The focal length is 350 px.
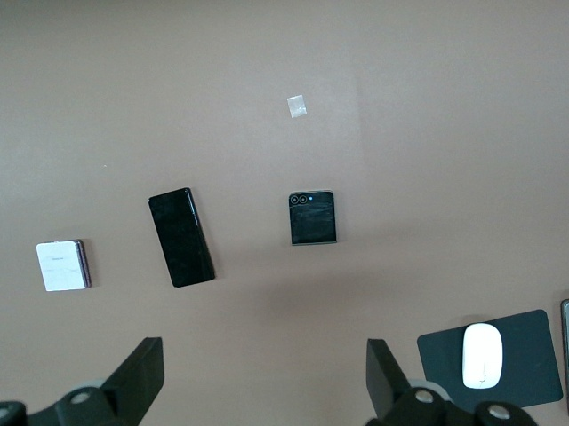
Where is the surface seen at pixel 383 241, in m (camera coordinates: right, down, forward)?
(0.153, 0.040, 0.548)

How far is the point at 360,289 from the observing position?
56.2 cm

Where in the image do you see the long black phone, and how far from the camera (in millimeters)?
(180, 237), 567 millimeters

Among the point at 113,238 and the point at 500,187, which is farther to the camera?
the point at 113,238

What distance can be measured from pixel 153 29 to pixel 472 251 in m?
0.605

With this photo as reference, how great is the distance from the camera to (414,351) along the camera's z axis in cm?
56.9

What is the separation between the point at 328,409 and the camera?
59.7cm

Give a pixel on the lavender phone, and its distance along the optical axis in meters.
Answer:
(63, 265), 0.585 meters

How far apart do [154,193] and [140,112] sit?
0.132 metres

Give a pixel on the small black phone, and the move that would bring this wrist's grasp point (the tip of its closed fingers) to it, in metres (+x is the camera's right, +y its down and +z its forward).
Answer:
(312,217), offset (0.050, -0.061, 0.381)

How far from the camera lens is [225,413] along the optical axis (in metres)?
0.614

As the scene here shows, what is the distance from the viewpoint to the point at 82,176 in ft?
1.873

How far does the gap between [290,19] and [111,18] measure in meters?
0.278

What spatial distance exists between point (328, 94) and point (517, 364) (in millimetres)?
530

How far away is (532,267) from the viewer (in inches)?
21.05

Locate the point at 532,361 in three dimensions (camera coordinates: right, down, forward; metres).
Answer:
(0.397, 0.235, 0.554)

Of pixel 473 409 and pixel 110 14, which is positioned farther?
pixel 473 409

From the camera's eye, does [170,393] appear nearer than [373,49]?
No

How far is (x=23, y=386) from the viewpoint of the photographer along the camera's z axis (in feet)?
2.094

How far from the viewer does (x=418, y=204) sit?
0.535 meters
